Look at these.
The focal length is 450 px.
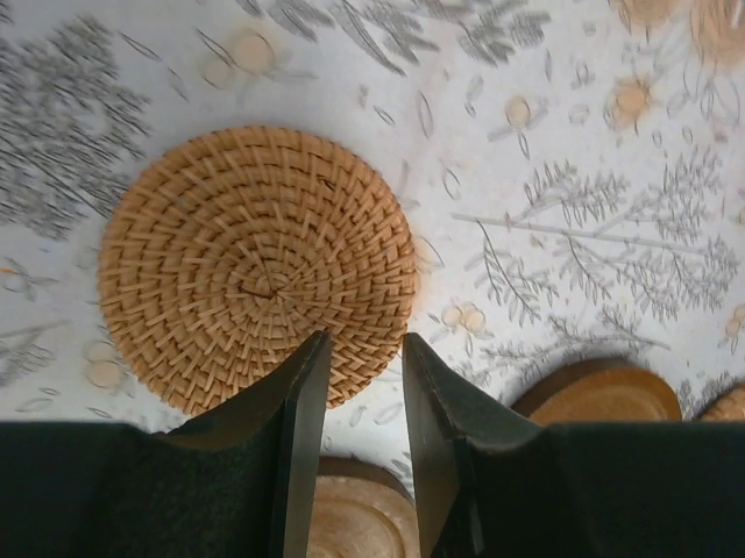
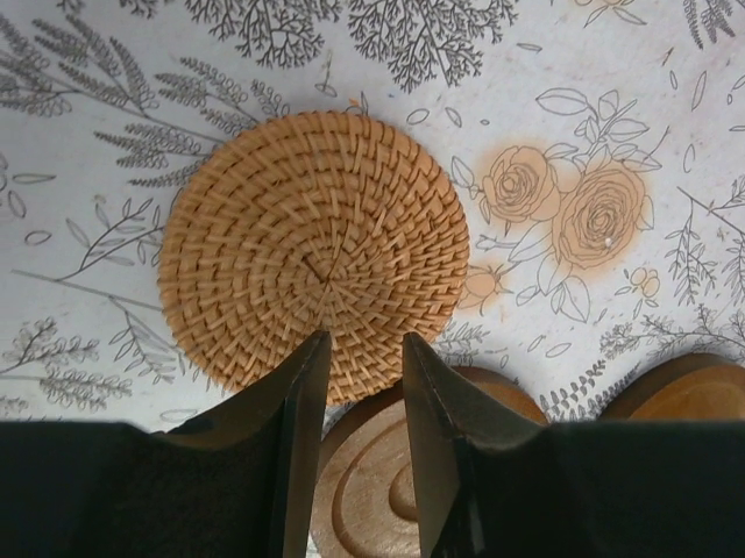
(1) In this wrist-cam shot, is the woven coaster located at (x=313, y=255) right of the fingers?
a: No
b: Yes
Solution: a
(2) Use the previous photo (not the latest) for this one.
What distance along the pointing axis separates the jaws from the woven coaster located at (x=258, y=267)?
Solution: 10 mm
